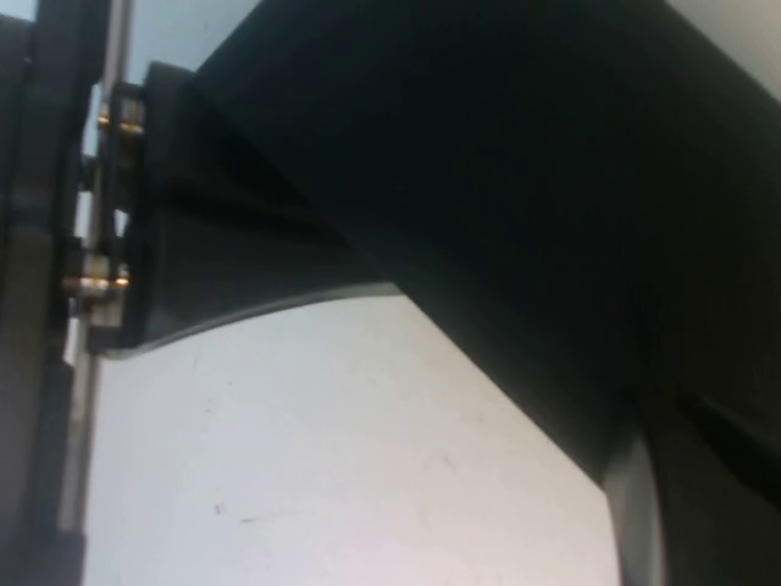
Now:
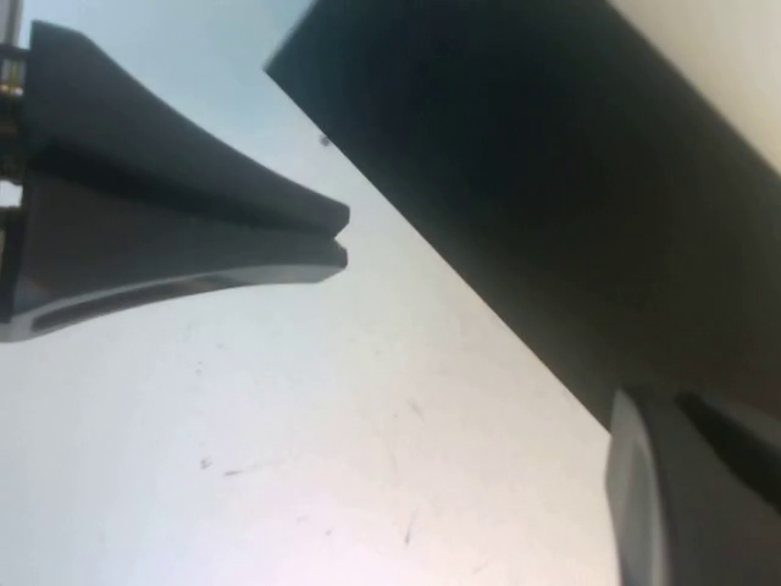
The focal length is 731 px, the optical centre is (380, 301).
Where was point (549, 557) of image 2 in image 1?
out of view
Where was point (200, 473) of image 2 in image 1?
[214, 517]
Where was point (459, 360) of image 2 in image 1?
[495, 407]
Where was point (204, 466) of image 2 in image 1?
[218, 512]
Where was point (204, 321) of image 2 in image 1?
[207, 355]
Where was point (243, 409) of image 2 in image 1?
[254, 452]
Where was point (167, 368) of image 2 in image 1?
[172, 404]
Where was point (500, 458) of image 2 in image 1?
[547, 520]
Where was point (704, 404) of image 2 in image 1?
on the gripper
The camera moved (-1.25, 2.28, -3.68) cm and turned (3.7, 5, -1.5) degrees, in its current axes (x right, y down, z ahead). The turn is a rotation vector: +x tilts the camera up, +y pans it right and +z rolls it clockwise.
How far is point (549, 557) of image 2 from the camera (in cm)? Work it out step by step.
In image 1: out of view, so can't triangulate
Estimated depth ≈ 23.7 cm
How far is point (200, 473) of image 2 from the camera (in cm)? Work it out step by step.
In image 1: (214, 517)
Lens distortion: small
Without the rotation = (214, 517) rotated by (-3.7, -5, 1.5) degrees = (134, 570)
Parallax in y = 570 − 473 = 97 px
Pixels from centre = 570 − 301 = 269 px
Depth = (focal length × move down − pixels from centre × move ahead) / parallax = (731 × 2.28 − 269 × (-3.68)) / 97 = (1666.68 − (-989.92)) / 97 = 2656.6 / 97 = 27.4 cm
